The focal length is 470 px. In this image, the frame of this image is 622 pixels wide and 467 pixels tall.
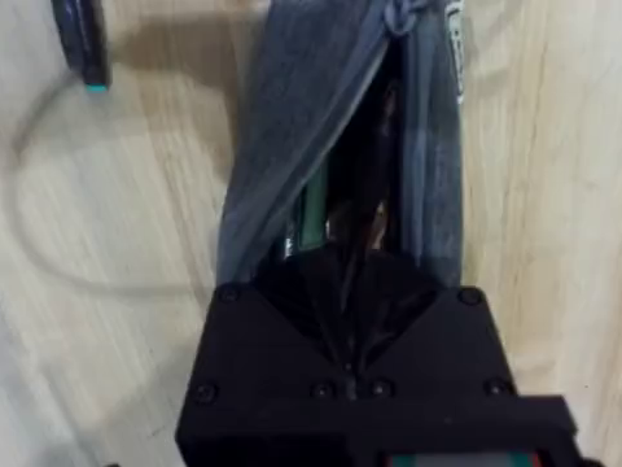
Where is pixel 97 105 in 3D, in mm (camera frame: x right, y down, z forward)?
(-96, -58, 222)

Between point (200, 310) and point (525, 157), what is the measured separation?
0.663 ft

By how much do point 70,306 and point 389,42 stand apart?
0.214 meters

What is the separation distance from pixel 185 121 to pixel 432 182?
12.1 cm

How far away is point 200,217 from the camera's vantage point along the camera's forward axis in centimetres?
24.9

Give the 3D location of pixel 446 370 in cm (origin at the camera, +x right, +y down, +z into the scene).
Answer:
(3.4, 3.4, 11.7)

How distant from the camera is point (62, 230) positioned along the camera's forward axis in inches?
9.58

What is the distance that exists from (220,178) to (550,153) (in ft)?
0.598

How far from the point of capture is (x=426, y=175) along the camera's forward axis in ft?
0.590

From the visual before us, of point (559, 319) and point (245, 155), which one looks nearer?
point (245, 155)

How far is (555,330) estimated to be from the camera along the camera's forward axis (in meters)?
0.314

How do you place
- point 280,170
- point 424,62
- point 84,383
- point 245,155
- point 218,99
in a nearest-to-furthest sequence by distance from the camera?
point 424,62 < point 280,170 < point 245,155 < point 218,99 < point 84,383

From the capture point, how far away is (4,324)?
0.260 meters

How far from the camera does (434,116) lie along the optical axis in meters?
0.176

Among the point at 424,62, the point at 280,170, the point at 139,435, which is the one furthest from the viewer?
the point at 139,435

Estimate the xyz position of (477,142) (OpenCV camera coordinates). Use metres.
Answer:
(0.090, -0.050, 0.251)

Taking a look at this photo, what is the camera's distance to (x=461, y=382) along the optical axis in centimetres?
11.2

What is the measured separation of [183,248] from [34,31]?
0.115m

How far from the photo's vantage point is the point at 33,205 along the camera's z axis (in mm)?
236

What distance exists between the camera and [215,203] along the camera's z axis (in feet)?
0.812

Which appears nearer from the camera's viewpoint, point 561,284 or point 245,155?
point 245,155

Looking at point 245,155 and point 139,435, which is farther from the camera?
point 139,435

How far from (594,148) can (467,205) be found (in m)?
0.081
